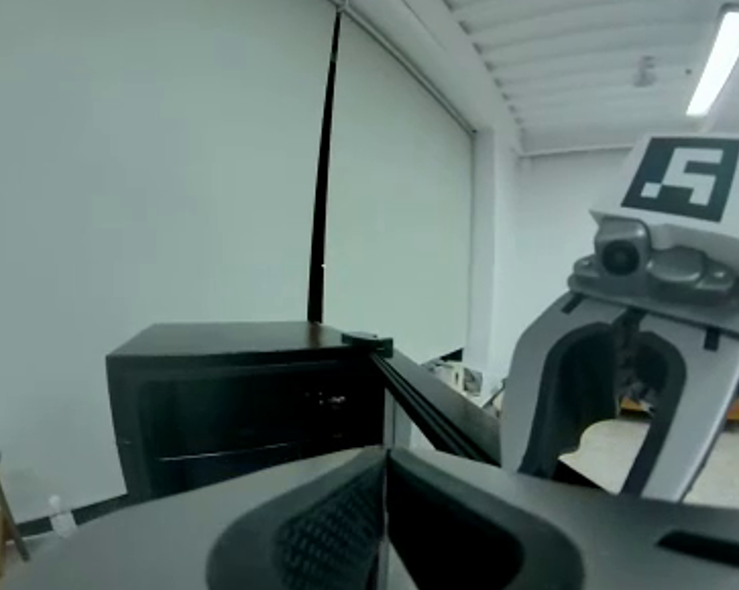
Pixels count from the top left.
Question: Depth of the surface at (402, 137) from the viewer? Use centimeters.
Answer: 170.9

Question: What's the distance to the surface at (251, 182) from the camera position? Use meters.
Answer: 1.031

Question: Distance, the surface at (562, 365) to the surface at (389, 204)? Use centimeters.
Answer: 160.5

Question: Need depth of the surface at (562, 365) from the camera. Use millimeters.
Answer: 134

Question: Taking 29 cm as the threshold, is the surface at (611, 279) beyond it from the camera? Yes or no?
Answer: No

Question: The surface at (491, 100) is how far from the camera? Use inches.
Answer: 90.2

